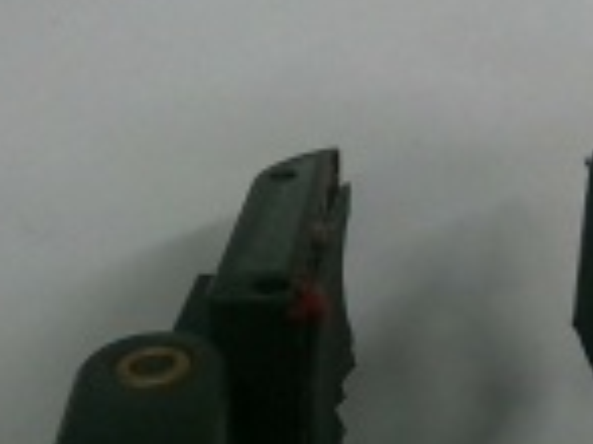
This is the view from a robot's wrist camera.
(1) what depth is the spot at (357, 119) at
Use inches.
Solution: About 5.5 in.
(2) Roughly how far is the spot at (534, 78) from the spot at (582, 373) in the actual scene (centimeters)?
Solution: About 4.9 cm.
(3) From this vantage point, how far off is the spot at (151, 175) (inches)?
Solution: About 5.3 in.
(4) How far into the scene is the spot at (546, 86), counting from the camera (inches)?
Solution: About 5.5 in.
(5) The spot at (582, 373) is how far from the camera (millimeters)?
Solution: About 121 mm.
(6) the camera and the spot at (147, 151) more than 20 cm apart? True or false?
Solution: False.
